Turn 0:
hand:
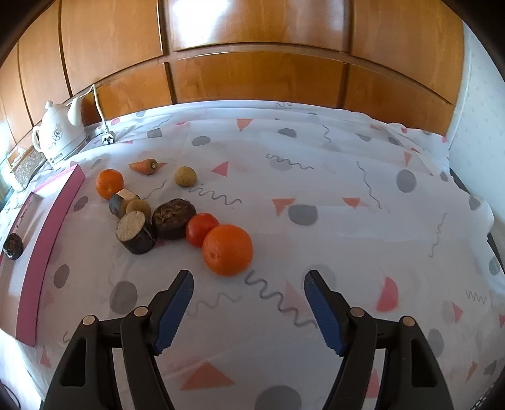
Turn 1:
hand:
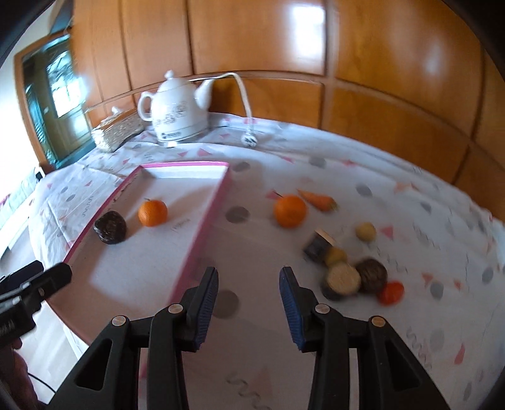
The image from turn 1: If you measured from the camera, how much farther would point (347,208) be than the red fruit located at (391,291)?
My estimate is 11.2 cm.

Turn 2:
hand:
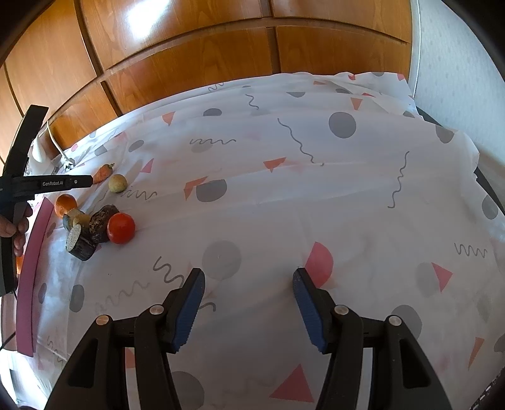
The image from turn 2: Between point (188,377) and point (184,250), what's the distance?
9.7 cm or so.

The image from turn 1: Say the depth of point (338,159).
Depth: 34.7 cm.

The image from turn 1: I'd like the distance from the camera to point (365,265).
17.5 cm or so.

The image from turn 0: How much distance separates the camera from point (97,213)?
About 19.6 cm.

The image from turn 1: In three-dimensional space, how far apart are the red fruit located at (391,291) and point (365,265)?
I'd say 4.3 cm.

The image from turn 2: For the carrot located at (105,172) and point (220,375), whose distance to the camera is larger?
The more distant is the carrot located at (105,172).

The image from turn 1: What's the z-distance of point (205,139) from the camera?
Somewhere near 43.5 cm.

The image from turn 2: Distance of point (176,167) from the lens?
Point (176,167) sits about 21.6 cm away.

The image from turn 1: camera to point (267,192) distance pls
Around 28.7 cm.

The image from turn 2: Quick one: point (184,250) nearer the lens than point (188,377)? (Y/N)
N

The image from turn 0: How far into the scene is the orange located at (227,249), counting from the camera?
13.3 cm.

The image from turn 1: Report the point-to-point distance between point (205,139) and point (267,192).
~25.1 cm

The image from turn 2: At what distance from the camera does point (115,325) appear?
I'd say 6.3 cm.

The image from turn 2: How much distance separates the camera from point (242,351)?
9.8 cm or so.

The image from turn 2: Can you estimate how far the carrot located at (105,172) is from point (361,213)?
Estimated: 34.2 cm.

